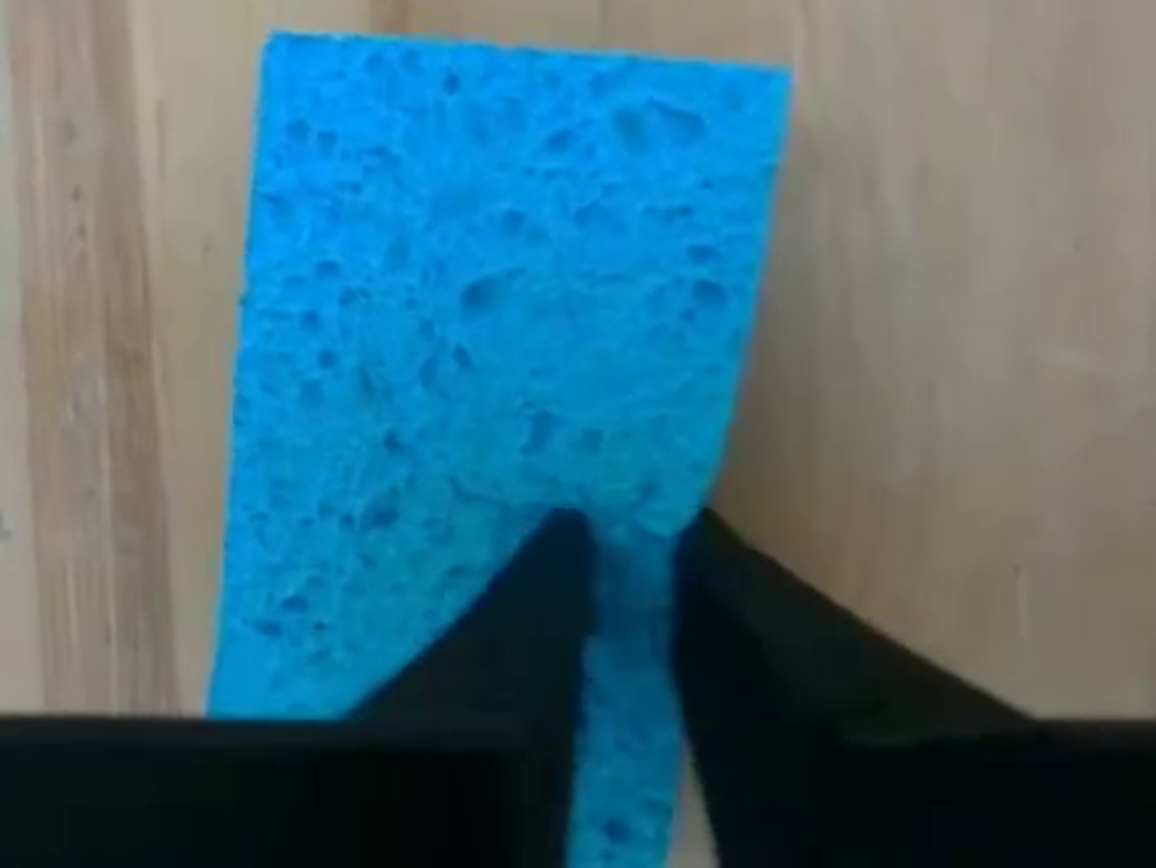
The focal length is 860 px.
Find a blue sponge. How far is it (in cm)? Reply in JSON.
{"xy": [514, 191], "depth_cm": 8.7}
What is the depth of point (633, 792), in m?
0.092
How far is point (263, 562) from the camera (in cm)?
9.4
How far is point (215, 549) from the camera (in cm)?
11.6
